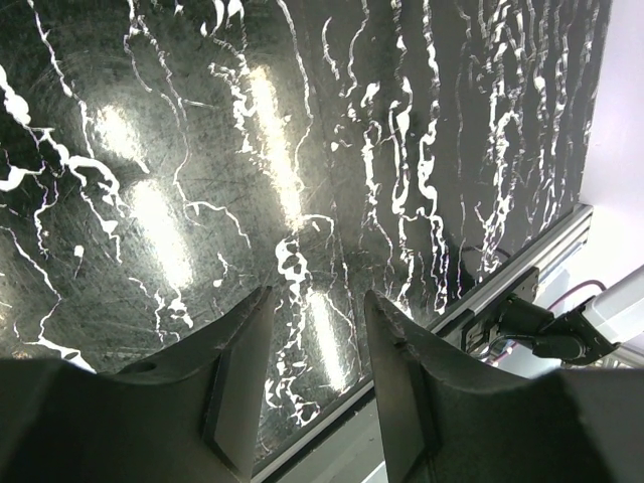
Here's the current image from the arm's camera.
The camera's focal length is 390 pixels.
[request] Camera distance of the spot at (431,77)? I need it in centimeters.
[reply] I'd estimate 35.1 centimeters.
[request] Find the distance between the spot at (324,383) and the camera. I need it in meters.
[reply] Somewhere near 0.390 meters.
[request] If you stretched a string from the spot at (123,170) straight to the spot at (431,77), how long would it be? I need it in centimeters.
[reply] They're about 27.0 centimeters apart.
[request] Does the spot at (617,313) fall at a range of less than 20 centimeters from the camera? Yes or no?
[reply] No
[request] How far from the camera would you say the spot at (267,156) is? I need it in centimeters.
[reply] Approximately 27.3 centimeters.
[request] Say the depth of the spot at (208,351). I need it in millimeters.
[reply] Depth: 82 millimeters.
